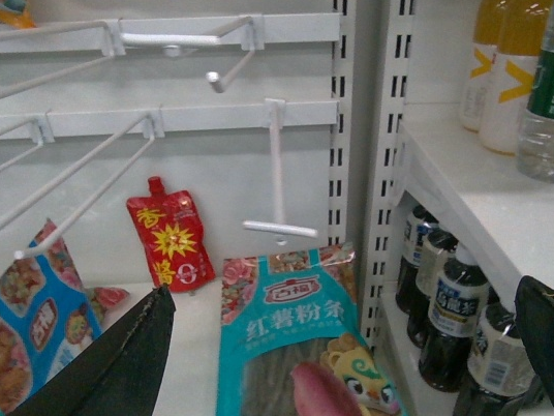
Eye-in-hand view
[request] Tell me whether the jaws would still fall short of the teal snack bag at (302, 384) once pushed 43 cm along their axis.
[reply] no
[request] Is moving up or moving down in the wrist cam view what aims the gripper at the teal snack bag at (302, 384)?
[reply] down
